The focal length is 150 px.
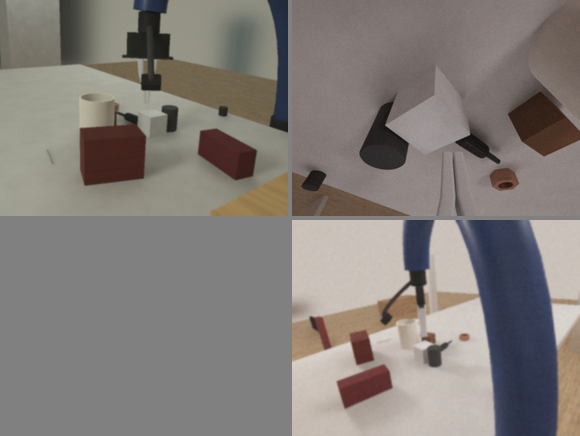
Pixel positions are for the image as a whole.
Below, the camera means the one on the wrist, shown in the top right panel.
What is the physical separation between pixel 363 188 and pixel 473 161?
0.24 m

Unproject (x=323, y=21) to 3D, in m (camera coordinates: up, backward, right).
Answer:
(0.072, -0.128, -0.093)

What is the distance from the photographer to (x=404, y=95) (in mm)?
148

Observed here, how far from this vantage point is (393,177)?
29.5 centimetres

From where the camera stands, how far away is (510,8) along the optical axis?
0.12m

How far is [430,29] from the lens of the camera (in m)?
0.13

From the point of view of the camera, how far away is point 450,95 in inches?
5.57

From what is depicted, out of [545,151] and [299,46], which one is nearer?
[299,46]

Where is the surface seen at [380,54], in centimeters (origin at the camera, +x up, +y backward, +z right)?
(5.0, -14.4, -5.2)

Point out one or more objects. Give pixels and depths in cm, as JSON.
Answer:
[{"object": "screwdriver", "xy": [477, 147], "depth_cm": 19.8}, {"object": "block", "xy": [543, 125], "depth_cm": 14.6}, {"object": "cylinder", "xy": [384, 144], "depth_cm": 13.3}, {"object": "nut", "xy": [502, 177], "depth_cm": 25.6}, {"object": "cap", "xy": [314, 180], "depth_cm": 27.1}]

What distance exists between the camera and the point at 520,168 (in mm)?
266

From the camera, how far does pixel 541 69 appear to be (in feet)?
0.41

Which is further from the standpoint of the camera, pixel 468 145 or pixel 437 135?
pixel 468 145

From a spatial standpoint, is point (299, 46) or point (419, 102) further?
point (299, 46)

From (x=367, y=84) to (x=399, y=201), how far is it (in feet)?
1.06

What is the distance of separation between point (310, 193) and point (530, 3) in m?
2.83

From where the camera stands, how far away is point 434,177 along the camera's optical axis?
291 millimetres

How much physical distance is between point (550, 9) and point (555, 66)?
49 millimetres
